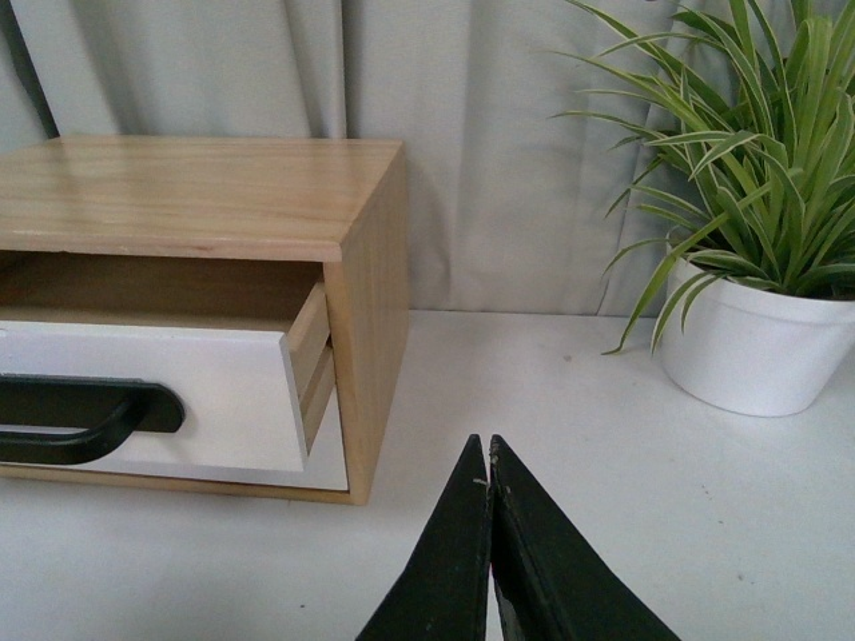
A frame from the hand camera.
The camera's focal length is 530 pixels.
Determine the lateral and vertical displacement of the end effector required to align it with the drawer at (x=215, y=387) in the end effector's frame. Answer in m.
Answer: left 0.104 metres; down 0.074 metres
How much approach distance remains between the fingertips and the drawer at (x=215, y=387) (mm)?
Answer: 118 millimetres
